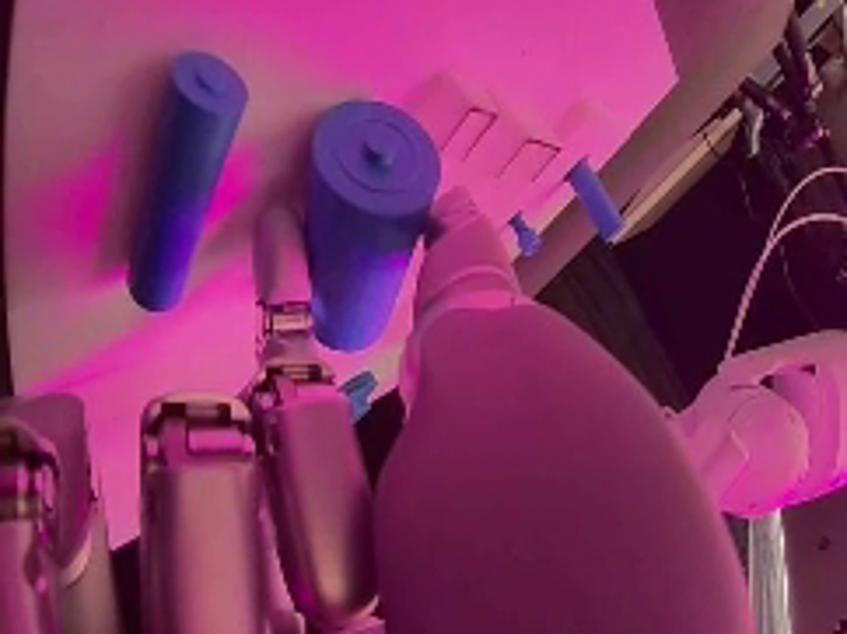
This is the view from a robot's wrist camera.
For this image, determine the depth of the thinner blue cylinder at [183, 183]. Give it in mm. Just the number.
80
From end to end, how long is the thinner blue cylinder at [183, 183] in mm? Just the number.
49
